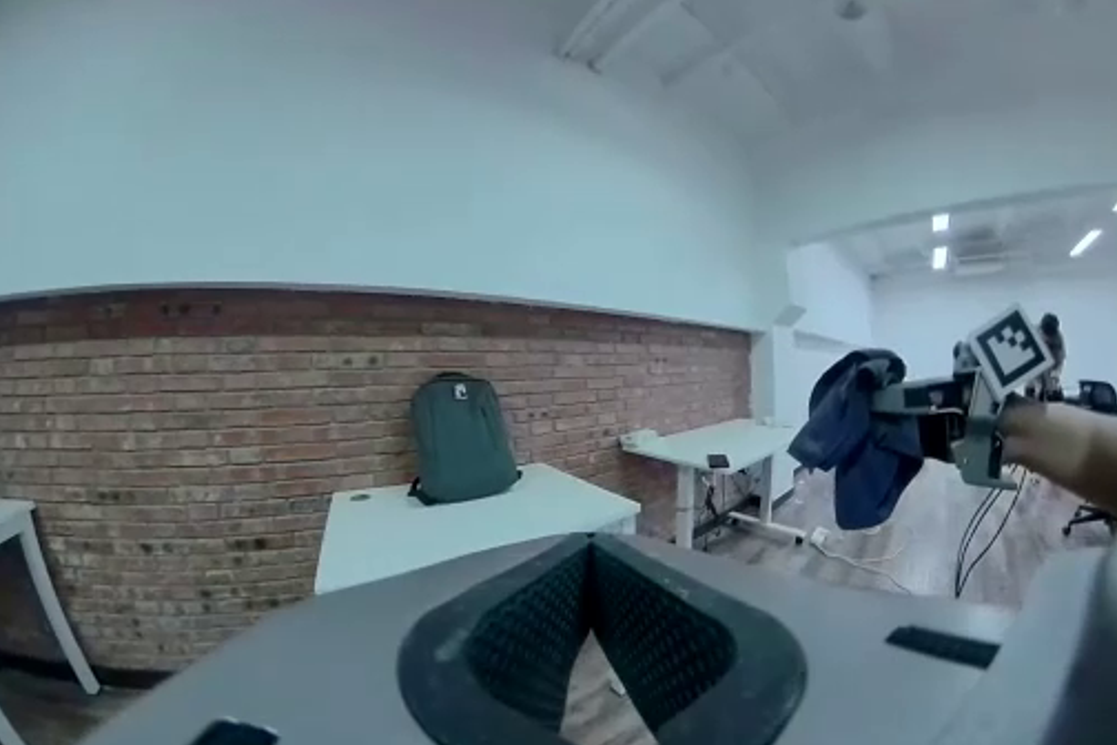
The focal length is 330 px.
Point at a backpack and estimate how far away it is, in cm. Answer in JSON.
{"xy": [462, 440], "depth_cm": 96.4}
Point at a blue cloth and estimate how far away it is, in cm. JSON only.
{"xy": [872, 451], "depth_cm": 29.1}
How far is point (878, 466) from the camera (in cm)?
28.7
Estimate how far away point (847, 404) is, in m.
0.299
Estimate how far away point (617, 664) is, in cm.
8.7
